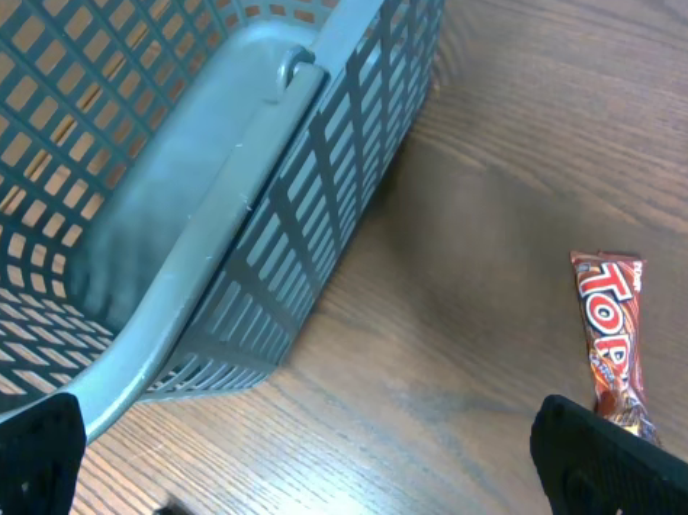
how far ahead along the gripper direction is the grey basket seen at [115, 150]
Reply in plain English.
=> Around 0.369 meters to go.
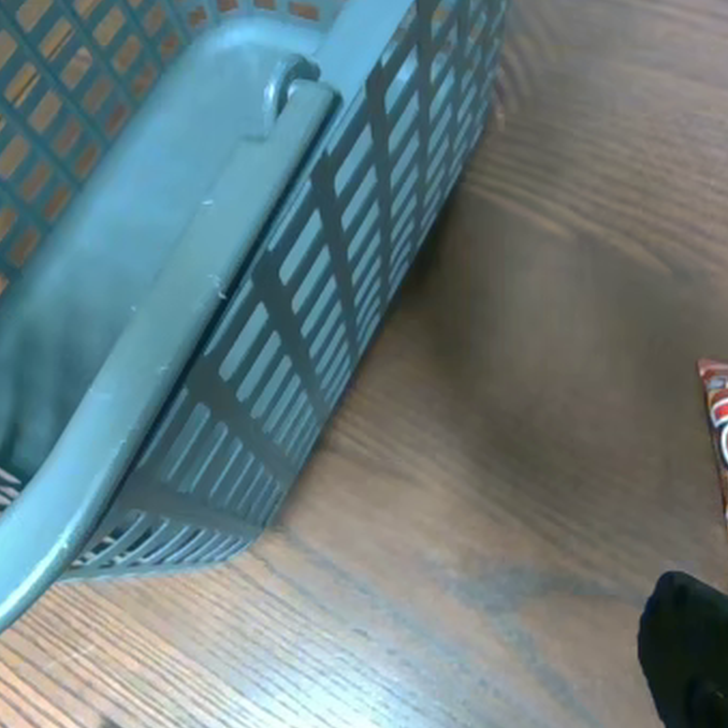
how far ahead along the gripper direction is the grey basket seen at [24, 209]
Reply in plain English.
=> Around 0.370 meters to go.
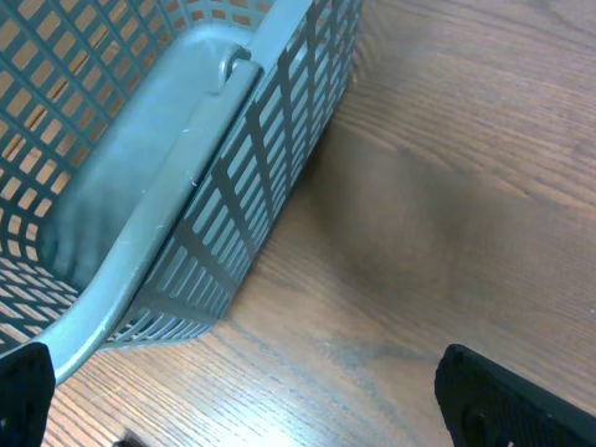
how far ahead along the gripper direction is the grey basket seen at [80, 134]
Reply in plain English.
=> Around 0.370 meters to go.
